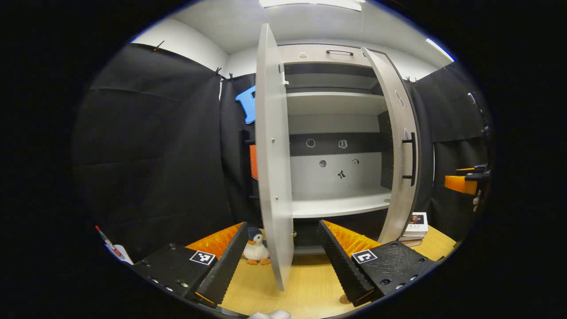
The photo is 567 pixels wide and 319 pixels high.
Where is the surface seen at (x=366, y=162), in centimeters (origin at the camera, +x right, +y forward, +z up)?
(42.6, 63.4, -0.9)

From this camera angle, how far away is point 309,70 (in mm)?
440

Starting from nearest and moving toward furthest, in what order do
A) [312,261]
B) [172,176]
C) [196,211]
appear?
1. [312,261]
2. [172,176]
3. [196,211]

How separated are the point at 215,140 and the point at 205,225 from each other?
2.203ft

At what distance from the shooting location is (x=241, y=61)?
1.349 m

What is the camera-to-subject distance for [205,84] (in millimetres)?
765

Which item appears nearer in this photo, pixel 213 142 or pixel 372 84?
pixel 372 84

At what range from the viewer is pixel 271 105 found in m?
0.202

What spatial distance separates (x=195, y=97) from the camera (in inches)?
27.84

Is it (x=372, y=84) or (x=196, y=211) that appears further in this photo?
(x=196, y=211)

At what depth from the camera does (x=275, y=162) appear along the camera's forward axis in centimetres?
21.4

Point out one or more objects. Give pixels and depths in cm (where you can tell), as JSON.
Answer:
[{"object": "books", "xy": [414, 225]}, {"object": "cabinet", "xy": [339, 206], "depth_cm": 45.1}, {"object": "toy penguin", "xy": [256, 251], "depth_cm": 52.0}]

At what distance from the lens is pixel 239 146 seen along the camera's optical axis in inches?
39.48

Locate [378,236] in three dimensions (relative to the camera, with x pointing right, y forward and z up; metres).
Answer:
(0.419, 0.429, -0.377)

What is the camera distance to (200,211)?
0.730 m

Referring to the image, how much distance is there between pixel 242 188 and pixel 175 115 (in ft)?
2.439

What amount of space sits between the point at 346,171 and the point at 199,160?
0.850m
